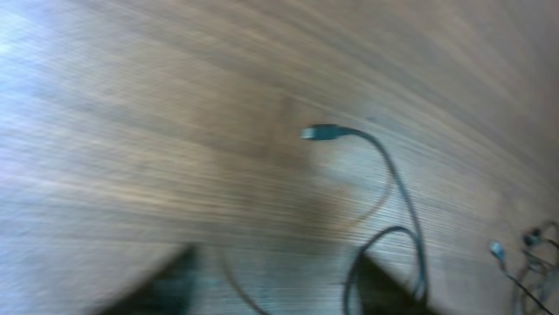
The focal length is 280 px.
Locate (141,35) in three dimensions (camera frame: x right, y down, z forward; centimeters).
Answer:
(-7.8, -6.9, 15.9)

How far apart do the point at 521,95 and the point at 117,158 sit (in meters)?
0.461

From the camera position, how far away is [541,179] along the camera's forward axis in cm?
43.4

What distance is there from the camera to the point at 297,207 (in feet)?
0.747

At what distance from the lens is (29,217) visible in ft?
0.486

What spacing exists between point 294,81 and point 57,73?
5.57 inches

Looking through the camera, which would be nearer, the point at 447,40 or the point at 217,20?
the point at 217,20

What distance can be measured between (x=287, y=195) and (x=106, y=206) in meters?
0.122

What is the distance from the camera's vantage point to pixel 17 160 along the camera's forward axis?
0.142 m

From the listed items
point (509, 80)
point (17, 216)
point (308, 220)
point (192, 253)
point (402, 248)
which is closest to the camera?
point (17, 216)

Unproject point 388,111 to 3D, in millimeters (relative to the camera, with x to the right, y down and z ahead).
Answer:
(98, -43, 258)

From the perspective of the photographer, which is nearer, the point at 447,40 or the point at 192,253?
the point at 192,253

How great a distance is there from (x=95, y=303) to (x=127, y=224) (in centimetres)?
5.1

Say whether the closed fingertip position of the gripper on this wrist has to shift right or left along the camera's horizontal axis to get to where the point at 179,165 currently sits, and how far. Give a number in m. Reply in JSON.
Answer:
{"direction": "left", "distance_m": 0.063}

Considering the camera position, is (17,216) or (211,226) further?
(211,226)

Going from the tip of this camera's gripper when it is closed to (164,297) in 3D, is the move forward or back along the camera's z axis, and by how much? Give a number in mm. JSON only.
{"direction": "back", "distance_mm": 24}

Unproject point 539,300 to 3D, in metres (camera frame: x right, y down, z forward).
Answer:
(0.471, 0.258, 0.511)

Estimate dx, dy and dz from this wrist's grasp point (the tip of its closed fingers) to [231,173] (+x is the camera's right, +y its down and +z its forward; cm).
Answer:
(-3.3, -2.3, 10.2)

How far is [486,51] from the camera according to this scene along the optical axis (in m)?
0.314

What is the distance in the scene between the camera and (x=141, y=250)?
17.7cm

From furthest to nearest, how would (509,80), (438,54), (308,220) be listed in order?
(509,80) → (438,54) → (308,220)

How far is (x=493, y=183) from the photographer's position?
1.205 ft

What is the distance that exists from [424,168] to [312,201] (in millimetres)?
140

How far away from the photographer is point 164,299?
0.234 ft

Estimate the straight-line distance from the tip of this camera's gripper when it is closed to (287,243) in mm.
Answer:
138

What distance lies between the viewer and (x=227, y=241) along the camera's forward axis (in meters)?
0.204

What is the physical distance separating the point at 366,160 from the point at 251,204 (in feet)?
0.373
